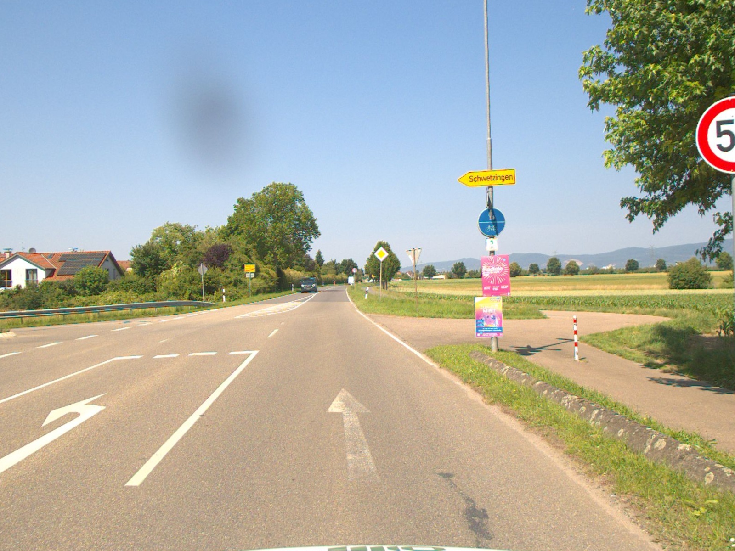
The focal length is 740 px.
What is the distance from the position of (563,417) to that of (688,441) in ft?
4.06

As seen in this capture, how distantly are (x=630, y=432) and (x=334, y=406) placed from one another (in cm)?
348

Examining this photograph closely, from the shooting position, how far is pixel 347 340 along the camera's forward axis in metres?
18.4

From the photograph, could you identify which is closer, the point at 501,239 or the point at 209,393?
the point at 209,393

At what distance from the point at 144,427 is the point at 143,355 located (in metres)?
8.45

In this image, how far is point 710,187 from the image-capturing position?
42.4 ft

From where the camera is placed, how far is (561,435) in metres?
7.04

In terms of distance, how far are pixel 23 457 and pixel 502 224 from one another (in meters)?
11.7

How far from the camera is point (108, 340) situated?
2102 centimetres

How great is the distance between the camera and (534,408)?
8.26m

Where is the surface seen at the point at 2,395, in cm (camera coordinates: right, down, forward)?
(-527, 165, 1056)

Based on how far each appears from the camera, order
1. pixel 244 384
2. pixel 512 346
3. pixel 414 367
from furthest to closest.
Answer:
pixel 512 346 > pixel 414 367 > pixel 244 384

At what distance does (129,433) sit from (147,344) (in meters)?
11.8

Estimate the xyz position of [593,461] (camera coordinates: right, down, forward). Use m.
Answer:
(1.81, 1.42, 6.00)

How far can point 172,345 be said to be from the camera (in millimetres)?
17970

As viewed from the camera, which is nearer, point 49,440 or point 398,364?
point 49,440

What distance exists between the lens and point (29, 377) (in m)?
12.9

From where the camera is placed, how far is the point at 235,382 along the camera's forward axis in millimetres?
10909

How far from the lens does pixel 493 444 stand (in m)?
6.80

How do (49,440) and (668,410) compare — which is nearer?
(49,440)

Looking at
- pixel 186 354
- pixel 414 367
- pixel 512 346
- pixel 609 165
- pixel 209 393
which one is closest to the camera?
pixel 209 393

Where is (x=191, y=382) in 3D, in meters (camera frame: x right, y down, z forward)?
(-2.63, 1.52, 11.02)

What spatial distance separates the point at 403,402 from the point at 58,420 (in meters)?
3.96
